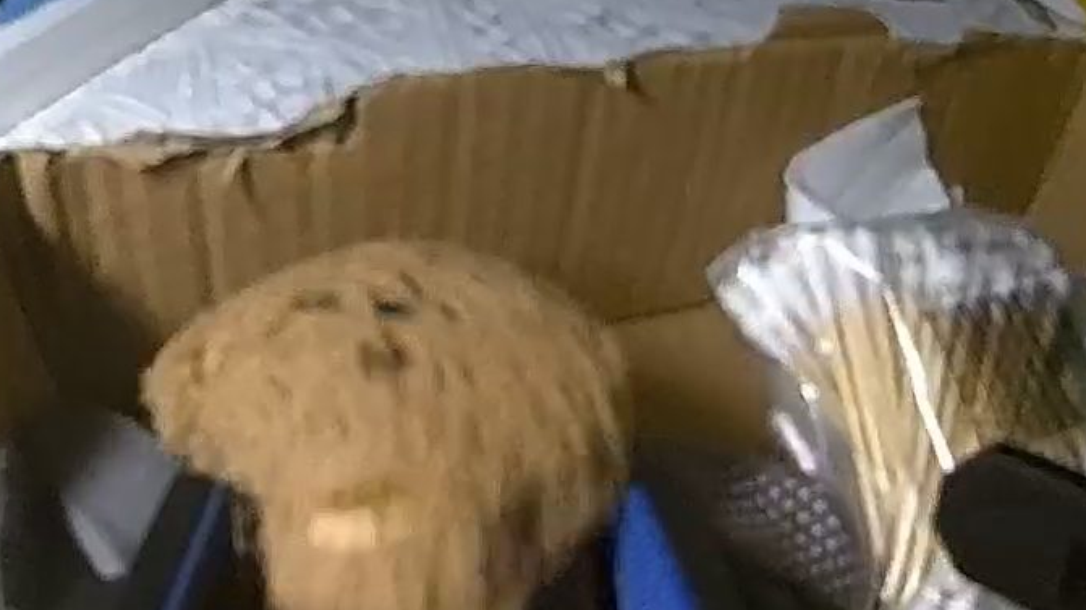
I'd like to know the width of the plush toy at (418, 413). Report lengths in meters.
The plush toy at (418, 413) measures 0.047 m across.
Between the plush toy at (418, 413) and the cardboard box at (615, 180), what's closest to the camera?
Between the plush toy at (418, 413) and the cardboard box at (615, 180), the one that comes first in depth is the plush toy.
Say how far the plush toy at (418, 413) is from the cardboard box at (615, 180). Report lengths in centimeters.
The direct distance between the plush toy at (418, 413) and the cardboard box at (615, 180) works out to 9.6 cm.
